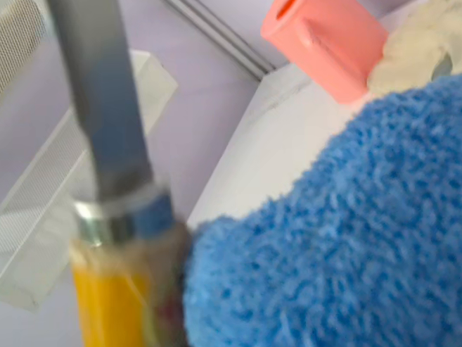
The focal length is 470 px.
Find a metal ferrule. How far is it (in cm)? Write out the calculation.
Location: (129, 218)
Opposite edges: (78, 228), (171, 206)
Apparent size = √((171 - 78)² + (228 - 206)²) = 96 px
Actual size ≈ 1.4 cm
Distance from the camera = focal length × actual size / apparent size = 470 × 1.4 / 96 = 6.9 cm
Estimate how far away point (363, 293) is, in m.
0.061
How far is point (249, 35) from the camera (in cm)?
84.4
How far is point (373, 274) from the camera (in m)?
0.061
